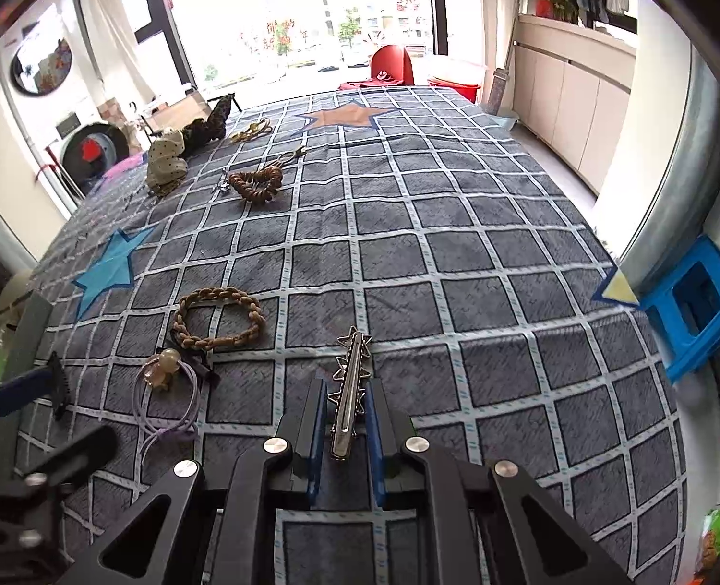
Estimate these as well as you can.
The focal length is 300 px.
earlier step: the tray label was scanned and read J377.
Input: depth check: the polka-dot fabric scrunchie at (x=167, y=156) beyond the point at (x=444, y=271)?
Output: Yes.
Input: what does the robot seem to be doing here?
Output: picking up a hair clip
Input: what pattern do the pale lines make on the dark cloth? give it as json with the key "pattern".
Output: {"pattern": "grid"}
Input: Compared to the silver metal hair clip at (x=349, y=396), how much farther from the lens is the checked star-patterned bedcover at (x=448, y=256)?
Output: Approximately 5.3 cm.
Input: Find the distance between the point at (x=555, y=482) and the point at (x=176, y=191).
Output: Approximately 40.6 cm.
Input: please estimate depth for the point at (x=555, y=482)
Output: Approximately 9.0 cm.
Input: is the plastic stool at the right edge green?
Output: no, the plastic stool at the right edge is blue.
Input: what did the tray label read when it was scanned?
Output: the tray label read J377.
